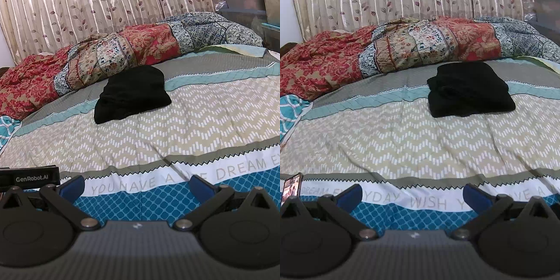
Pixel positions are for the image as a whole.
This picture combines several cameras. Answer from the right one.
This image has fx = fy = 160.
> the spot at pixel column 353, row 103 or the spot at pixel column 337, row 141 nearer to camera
the spot at pixel column 337, row 141
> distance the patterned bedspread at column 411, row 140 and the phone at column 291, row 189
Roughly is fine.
approximately 0.32 m
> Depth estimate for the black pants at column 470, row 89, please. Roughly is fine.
approximately 0.38 m
